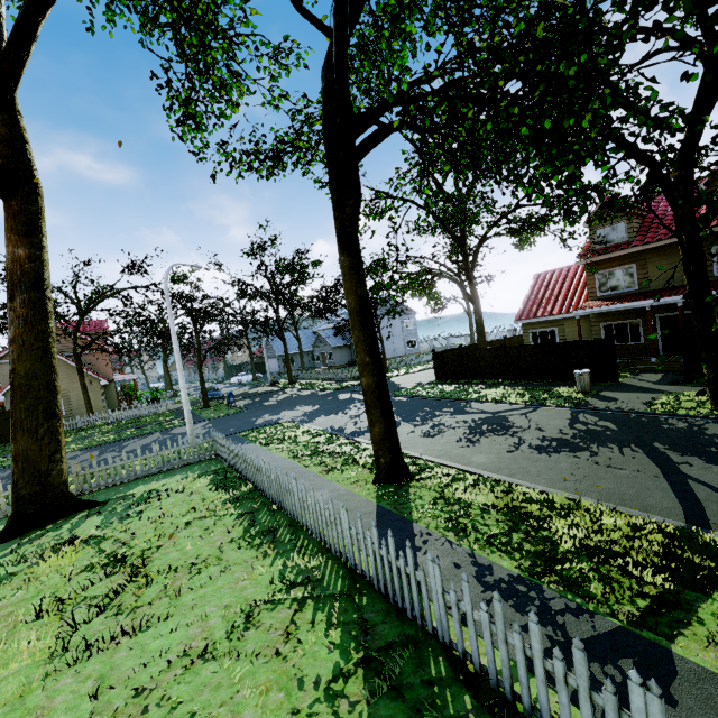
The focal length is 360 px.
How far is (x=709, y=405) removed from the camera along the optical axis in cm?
1145

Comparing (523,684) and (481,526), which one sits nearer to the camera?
(523,684)

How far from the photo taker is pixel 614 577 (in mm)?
4875

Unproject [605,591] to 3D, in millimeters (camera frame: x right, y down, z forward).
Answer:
(3210, 3034, 4680)

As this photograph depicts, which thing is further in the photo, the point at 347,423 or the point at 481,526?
the point at 347,423

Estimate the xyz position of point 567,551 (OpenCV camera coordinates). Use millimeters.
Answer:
(3245, 3000, 5598)

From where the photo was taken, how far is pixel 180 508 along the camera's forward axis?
9203mm

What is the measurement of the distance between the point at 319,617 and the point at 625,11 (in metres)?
9.54

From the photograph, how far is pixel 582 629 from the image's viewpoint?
4.14 meters

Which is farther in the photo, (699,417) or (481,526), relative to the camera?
(699,417)

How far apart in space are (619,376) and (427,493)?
47.7ft

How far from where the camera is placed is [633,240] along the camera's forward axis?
19.3 metres

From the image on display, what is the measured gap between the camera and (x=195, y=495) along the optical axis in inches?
396

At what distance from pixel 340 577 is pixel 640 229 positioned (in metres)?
23.3

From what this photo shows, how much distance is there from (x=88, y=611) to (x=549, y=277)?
29.3 metres

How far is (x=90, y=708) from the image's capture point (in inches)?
155

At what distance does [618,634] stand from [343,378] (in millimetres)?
32488

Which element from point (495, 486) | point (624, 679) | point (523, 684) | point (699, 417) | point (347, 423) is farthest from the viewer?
point (347, 423)

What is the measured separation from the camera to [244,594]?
5.52 metres

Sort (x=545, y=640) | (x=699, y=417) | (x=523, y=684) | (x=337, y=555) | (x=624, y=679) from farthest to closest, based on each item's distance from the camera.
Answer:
(x=699, y=417), (x=337, y=555), (x=545, y=640), (x=624, y=679), (x=523, y=684)

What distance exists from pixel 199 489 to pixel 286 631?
6932mm

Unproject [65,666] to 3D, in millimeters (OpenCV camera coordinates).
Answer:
(-3732, 3917, 4566)

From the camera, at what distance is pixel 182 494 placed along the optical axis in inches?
407
